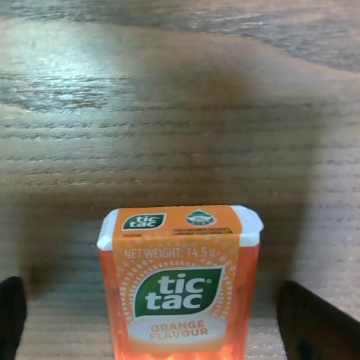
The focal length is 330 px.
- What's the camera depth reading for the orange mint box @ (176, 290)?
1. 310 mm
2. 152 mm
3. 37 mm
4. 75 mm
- 4
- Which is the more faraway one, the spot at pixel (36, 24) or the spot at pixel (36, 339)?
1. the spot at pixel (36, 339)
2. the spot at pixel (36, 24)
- 1
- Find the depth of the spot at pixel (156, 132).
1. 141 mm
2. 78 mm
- 2
